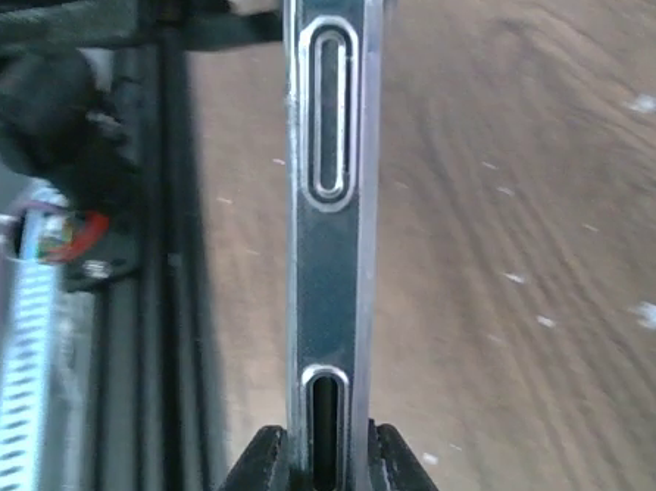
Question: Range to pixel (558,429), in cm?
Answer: approximately 29.6 cm

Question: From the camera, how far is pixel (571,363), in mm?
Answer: approximately 313 mm

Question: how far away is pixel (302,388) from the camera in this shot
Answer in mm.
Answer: approximately 73 mm

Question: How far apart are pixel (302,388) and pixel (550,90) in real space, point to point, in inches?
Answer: approximately 16.4 in

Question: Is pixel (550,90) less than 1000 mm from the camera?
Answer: yes

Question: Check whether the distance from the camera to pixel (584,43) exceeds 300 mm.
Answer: yes

